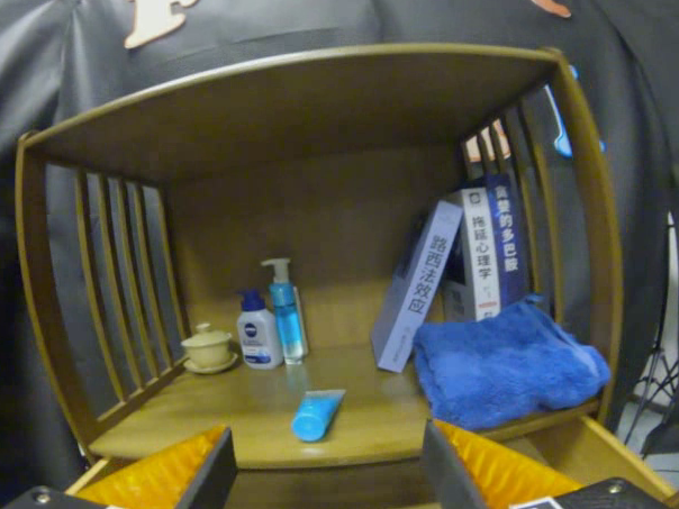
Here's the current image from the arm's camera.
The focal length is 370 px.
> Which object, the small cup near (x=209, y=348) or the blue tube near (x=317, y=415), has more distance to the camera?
small cup
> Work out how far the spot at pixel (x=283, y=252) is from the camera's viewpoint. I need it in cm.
62.0
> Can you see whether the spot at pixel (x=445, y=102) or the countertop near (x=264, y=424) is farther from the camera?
spot at pixel (x=445, y=102)
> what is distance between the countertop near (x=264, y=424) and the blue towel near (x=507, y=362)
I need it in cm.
25.5
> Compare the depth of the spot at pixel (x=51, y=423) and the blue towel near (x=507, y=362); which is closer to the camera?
blue towel near (x=507, y=362)
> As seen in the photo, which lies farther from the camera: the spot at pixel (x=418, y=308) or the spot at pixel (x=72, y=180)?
spot at pixel (x=72, y=180)
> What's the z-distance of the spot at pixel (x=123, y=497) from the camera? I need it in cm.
7.0
